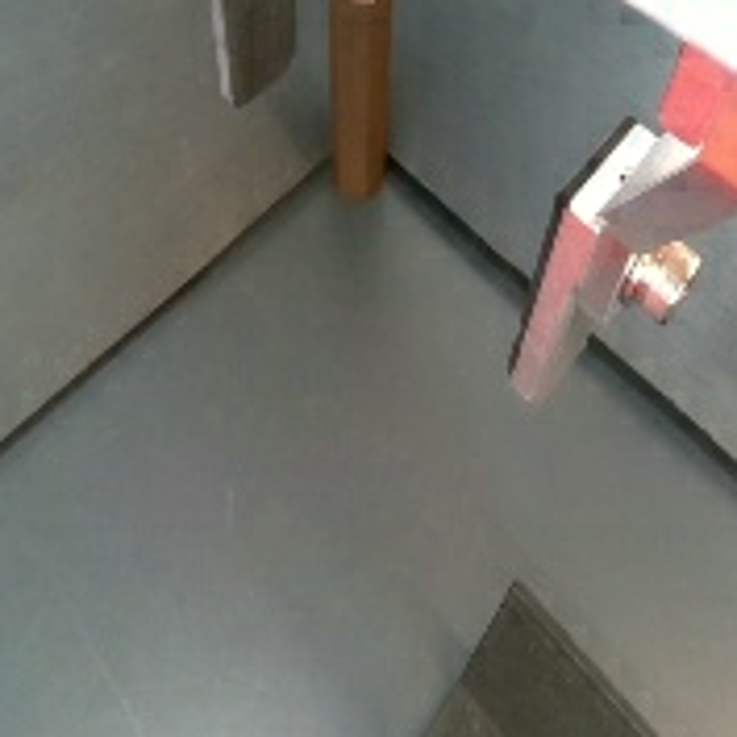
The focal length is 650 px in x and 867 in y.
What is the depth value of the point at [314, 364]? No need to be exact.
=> The point at [314, 364] lies at roughly 341 mm from the camera.
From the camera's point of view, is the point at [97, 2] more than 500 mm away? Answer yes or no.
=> no
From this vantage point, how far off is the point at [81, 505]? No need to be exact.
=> The distance from the camera to the point at [81, 505] is 303 mm.
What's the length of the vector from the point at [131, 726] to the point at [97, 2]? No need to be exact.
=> The point at [131, 726] and the point at [97, 2] sit about 256 mm from each other.
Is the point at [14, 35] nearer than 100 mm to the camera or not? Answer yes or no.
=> no
